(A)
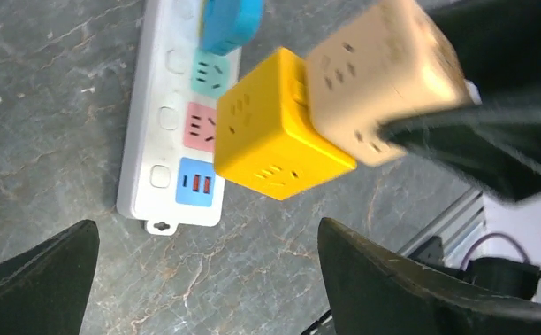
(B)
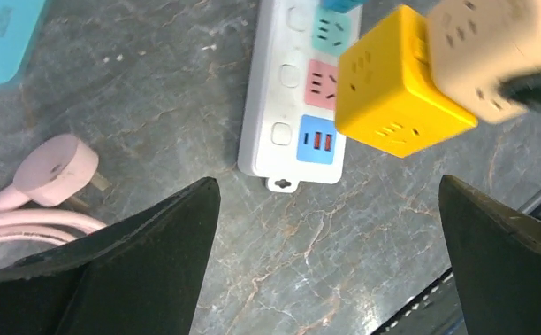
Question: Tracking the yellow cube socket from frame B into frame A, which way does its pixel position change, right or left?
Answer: left

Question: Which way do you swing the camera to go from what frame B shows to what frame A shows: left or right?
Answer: right

